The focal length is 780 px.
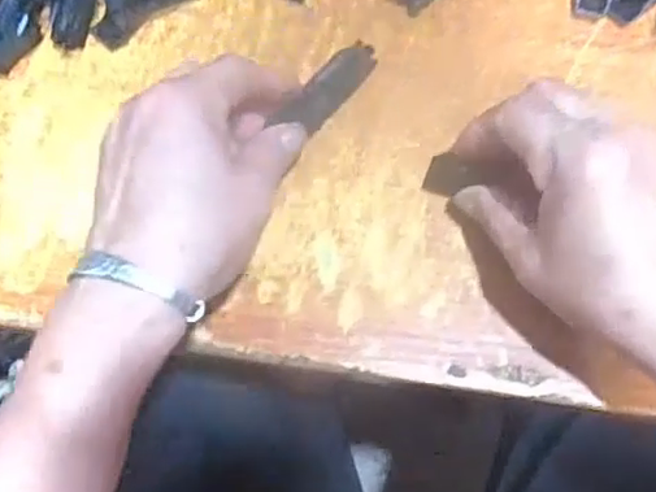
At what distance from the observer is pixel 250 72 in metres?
0.348

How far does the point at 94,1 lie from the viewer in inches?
16.12

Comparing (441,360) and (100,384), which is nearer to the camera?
(100,384)

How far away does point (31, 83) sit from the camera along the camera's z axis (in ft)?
1.354

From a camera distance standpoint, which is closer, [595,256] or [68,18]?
[595,256]

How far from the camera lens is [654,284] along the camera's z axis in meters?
0.283

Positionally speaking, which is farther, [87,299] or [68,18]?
[68,18]

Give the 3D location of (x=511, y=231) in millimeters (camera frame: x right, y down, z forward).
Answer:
(79, -6, 335)

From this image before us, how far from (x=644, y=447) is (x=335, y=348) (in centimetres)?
20.1

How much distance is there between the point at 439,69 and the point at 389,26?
36 mm

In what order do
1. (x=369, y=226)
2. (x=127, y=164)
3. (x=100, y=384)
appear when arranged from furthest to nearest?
1. (x=369, y=226)
2. (x=127, y=164)
3. (x=100, y=384)

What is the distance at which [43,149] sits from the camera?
396mm

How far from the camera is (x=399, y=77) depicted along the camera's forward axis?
15.84 inches

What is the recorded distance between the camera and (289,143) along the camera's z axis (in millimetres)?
357

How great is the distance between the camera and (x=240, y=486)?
0.458 metres

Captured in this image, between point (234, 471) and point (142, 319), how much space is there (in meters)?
0.204

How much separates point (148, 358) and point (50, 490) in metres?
0.055

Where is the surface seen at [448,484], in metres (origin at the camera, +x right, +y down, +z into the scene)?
(0.110, 0.216, 0.706)

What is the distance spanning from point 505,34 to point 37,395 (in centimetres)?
28.8

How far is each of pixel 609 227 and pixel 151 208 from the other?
0.171 m

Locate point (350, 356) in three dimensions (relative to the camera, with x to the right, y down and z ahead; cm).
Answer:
(1.0, 5.1, 36.2)

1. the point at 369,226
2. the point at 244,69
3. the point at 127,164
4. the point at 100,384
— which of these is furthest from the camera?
the point at 369,226

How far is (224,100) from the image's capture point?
32.2 centimetres
